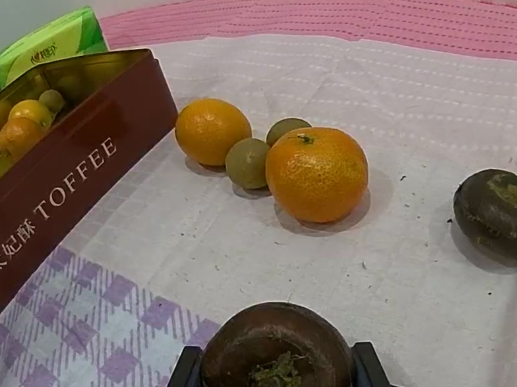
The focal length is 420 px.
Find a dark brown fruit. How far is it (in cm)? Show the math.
Location: (277, 369)
Edge pixels: (201, 379), (353, 379)
Size in the image = 353 − 201 = 152 px
Physical size ≈ 3.9 cm
Distance = focal length × physical size ÷ size in the image = 420 × 3.9 ÷ 152 = 10.8 cm
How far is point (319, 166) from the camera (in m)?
0.151
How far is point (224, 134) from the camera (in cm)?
19.5
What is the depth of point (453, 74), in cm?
23.2
